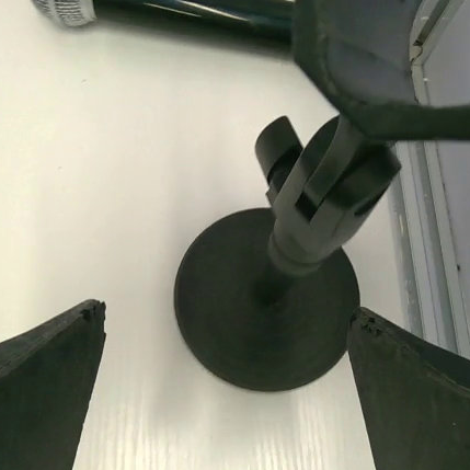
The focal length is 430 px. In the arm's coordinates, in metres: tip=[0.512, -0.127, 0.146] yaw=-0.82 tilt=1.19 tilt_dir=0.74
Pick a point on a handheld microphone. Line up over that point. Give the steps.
Handheld microphone: at (255, 16)
Where the gripper would land: (221, 351)
Gap right in the image ≈ 0.020 m
Gap up in the image ≈ 0.231 m
Image right, in the arm's axes = (cos(yaw), sin(yaw)) = (cos(-0.82), sin(-0.82)) = (0.682, -0.731)
Image up, in the arm's axes = (-sin(yaw), cos(yaw)) = (0.731, 0.682)
Move = gap right * image right + gap up * image up = 0.020 * (0.682, -0.731) + 0.231 * (0.731, 0.682) = (0.183, 0.143) m
Target = tip + move = (0.512, -0.127) + (0.183, 0.143) = (0.695, 0.016) m
Length of the move = sqrt(0.183^2 + 0.143^2) = 0.232 m
Lined up before moving (within 0.02 m)? 0.232 >= 0.02, so no
